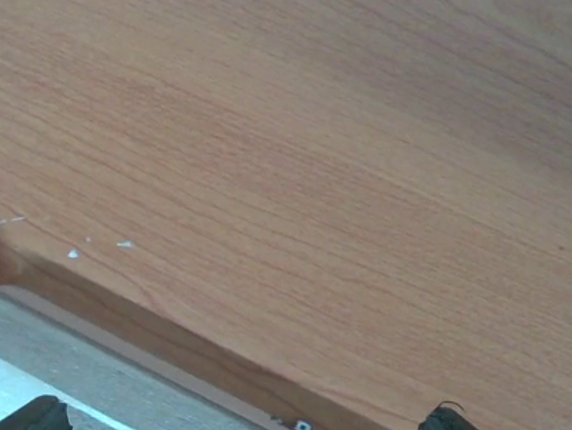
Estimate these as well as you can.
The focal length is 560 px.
What's the distance to point [224, 155] from the camera position? In metres, please. A rough figure will do. Number only.

0.24

Point [248, 172] is how far from the camera? In metres, please. A rough figure will do. Number only.

0.24

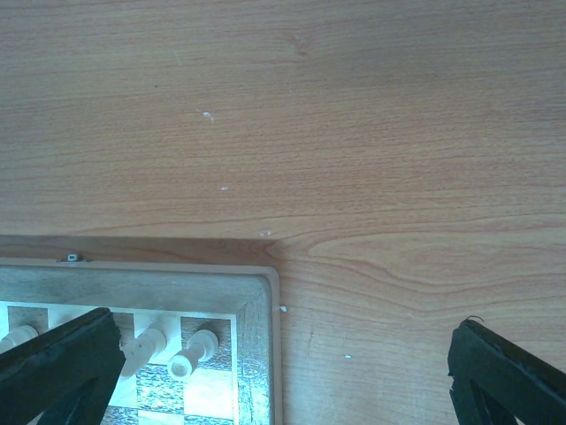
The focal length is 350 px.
What's the distance to point [418, 31] from the camera position? In metres, please. A rough figure will do. Number only.

0.19

Point [117, 150] is how far from the camera? In metres, please. A rough figure will do. Number only.

0.23

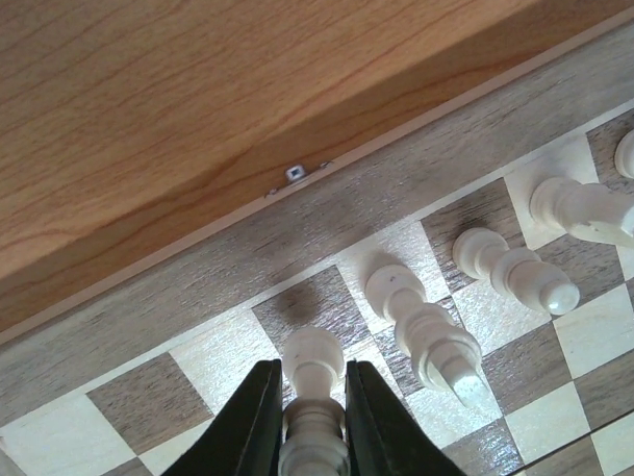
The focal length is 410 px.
What's the distance to point [77, 111] from the camera position? In metres, please. A rough figure will do. Number only.

0.13

Point [92, 344] is how far from the camera? In metres, please. A rough figure will do. Number only.

0.13

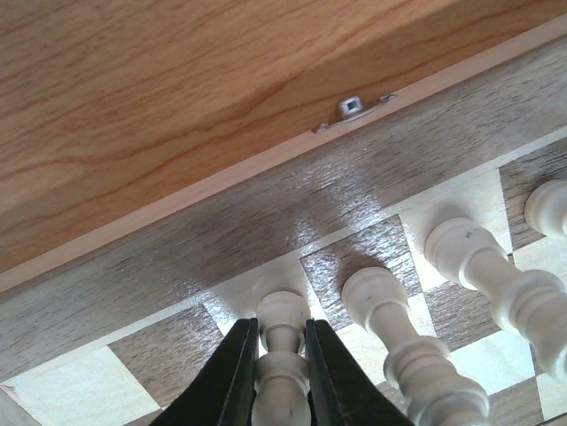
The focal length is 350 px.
What's the distance to point [124, 391] from the camera position? In metres, please. A rough figure will do. Number only.

0.11

Point [439, 286] is how far from the camera? In metres, please. A rough figure will do. Number only.

0.11

